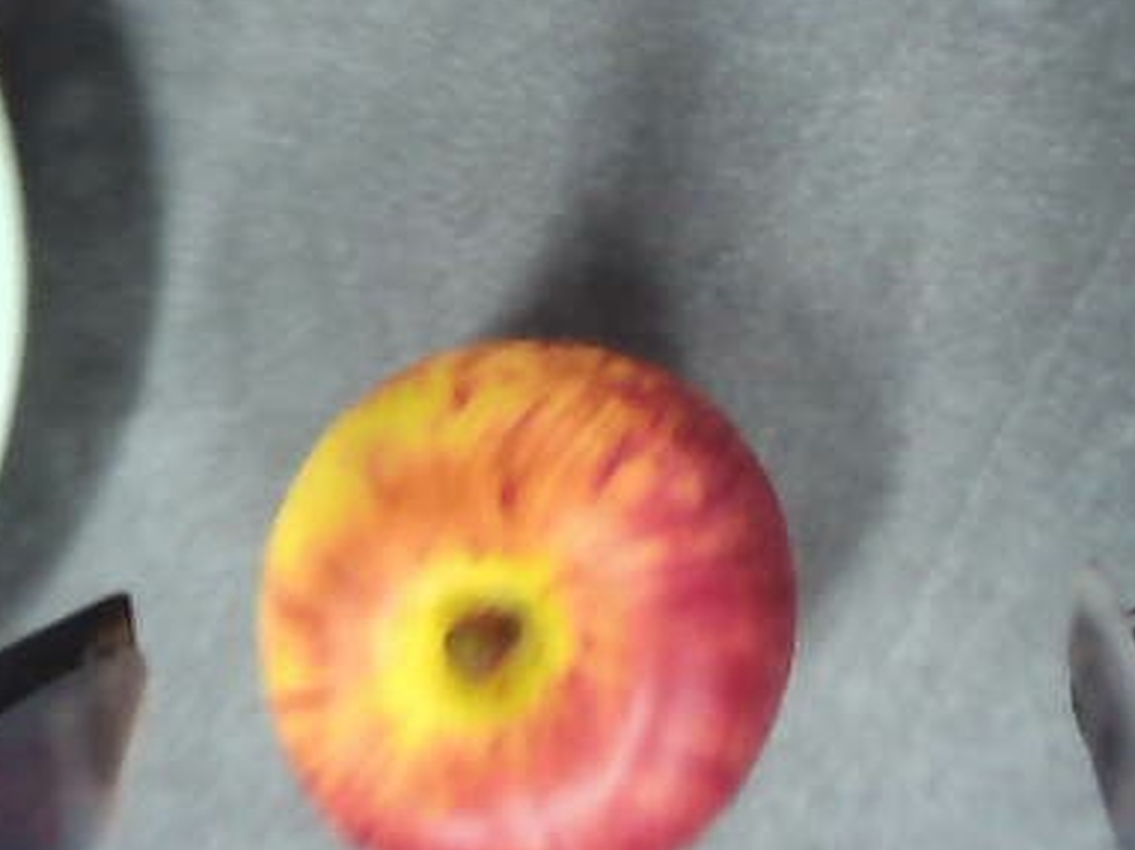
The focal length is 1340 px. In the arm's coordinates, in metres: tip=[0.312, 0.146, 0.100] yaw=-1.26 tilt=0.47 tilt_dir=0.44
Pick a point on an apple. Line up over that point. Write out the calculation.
Apple: at (527, 613)
Where the gripper would land: (629, 616)
Error right in the image ≈ -0.013 m
Error up in the image ≈ 0.000 m
Image right, in the arm's axes = (cos(yaw), sin(yaw)) = (cos(-1.26), sin(-1.26)) = (0.306, -0.952)
Image up, in the arm's axes = (-sin(yaw), cos(yaw)) = (0.952, 0.306)
Move = error right × image right + error up × image up = -0.013 × (0.306, -0.952) + 0.000 × (0.952, 0.306) = (-0.004, 0.012) m
Target = tip + move = (0.312, 0.146) + (-0.004, 0.012) = (0.308, 0.158) m
Length of the move = √((-0.004)² + 0.012²) = 0.013 m
Lined up before moving (within 0.02 m)? 0.013 < 0.02, so yes
